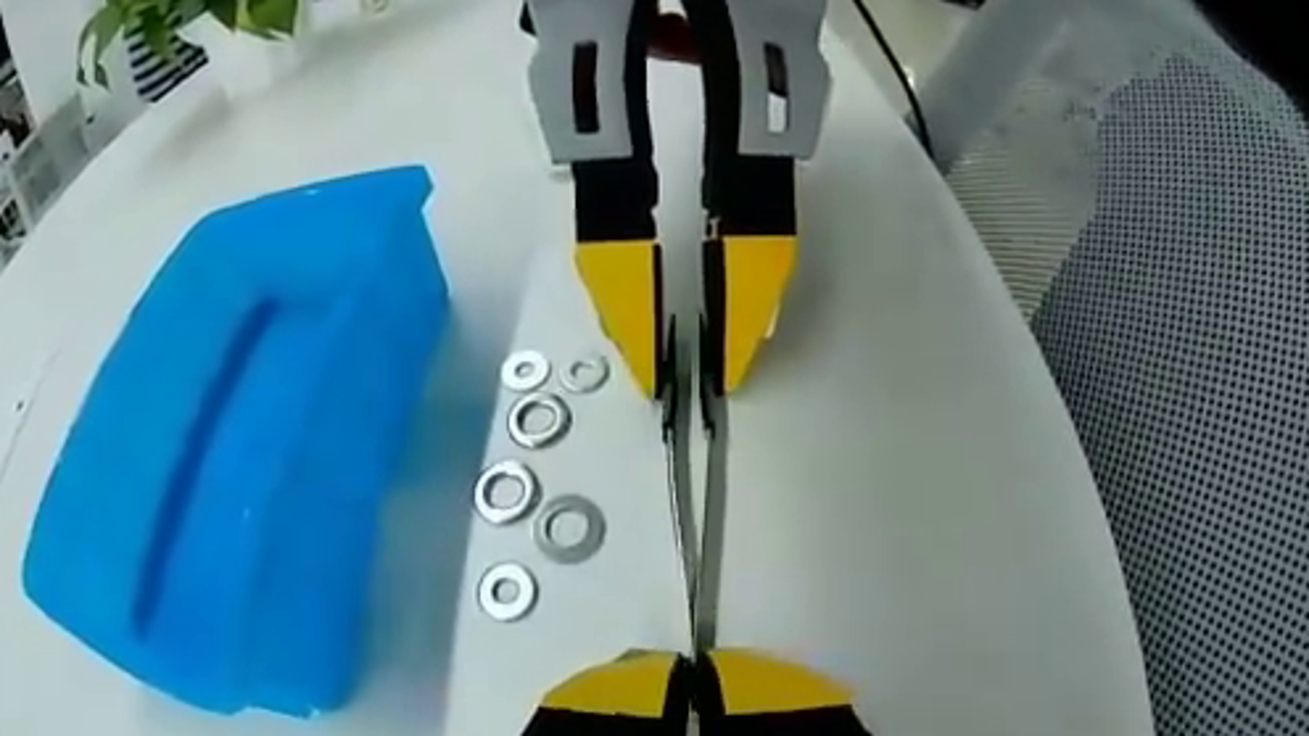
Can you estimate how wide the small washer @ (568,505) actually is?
1.9 centimeters
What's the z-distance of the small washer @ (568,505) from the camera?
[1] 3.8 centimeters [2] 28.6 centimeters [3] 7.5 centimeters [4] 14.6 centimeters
4
